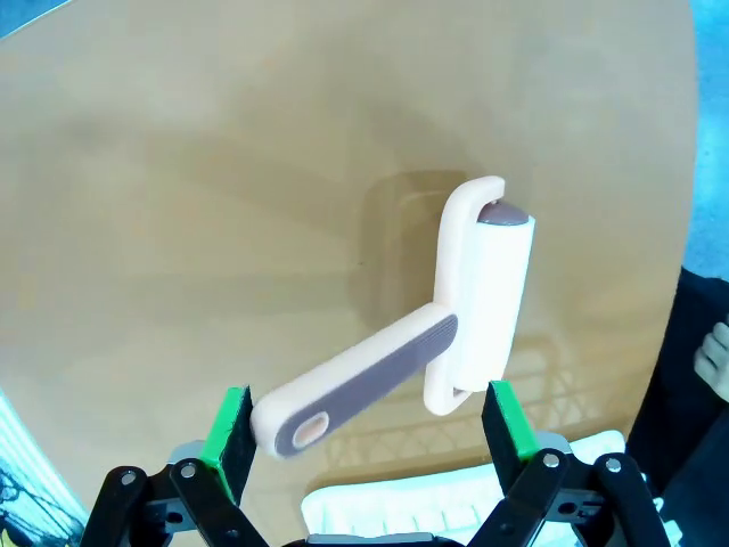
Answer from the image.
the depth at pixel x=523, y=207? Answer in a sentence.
From the lens, pixel x=523, y=207 is about 23.0 cm away.
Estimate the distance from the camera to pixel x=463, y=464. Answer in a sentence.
From the look of it, pixel x=463, y=464 is 32.7 cm from the camera.
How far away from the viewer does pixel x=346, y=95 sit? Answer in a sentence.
Pixel x=346, y=95 sits 19.5 cm from the camera.
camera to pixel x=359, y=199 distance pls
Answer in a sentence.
Pixel x=359, y=199 lies at roughly 22.0 cm from the camera.
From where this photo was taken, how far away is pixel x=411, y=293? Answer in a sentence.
Pixel x=411, y=293 appears at a camera distance of 24.8 cm.
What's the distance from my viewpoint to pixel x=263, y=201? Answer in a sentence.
The scene depth at pixel x=263, y=201 is 21.5 cm.
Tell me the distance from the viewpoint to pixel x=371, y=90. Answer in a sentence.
Looking through the camera, pixel x=371, y=90 is about 19.5 cm away.
